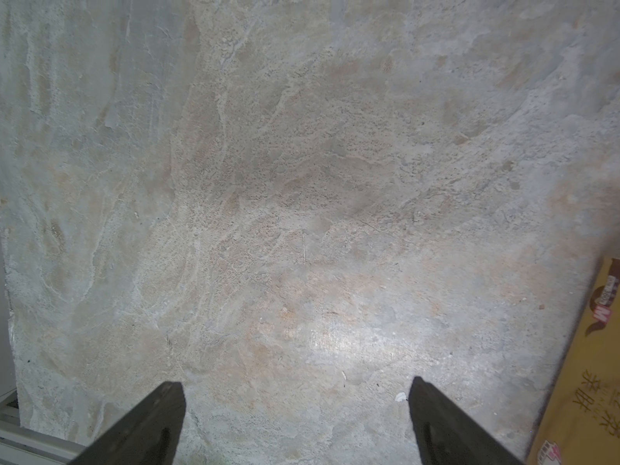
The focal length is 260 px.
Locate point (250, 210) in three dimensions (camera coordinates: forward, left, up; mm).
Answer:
(207, 48, 16)

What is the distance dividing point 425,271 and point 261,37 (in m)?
0.20

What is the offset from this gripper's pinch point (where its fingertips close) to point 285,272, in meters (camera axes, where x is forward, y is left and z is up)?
(0.115, 0.016, 0.023)

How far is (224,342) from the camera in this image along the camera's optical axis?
0.22m

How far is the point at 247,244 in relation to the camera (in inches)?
8.30

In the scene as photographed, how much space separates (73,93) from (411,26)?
0.28 m

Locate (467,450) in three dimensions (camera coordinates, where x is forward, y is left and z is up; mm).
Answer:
(62, -38, -49)

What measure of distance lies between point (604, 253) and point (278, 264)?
21.6cm

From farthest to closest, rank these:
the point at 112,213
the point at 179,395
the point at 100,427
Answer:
the point at 100,427 → the point at 112,213 → the point at 179,395

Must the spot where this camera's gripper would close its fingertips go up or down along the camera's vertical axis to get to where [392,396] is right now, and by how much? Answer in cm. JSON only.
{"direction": "down", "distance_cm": 6.8}

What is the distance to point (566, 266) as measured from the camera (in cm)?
17.7

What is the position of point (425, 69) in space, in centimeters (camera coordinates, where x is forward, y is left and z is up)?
(17.7, -7.5, 10.0)

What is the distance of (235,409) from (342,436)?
97 millimetres

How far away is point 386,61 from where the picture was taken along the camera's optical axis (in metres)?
0.18

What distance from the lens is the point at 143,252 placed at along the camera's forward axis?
0.746 ft

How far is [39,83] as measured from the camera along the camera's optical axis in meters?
0.23

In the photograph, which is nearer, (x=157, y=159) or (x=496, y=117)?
(x=496, y=117)

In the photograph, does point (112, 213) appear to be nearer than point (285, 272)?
No

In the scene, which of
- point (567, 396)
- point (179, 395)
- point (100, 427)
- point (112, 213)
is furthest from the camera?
point (100, 427)

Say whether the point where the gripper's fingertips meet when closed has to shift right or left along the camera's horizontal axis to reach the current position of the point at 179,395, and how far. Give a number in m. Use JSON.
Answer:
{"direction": "left", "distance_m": 0.042}

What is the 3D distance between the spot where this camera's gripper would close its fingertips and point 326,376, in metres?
0.13

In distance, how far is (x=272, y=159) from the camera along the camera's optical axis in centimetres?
20.0

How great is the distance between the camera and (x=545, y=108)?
0.17 meters

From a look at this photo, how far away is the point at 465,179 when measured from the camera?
0.592ft

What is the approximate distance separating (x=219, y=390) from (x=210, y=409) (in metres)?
0.02

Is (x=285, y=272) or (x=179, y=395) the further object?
(x=285, y=272)

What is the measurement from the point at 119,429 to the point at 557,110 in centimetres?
25.6
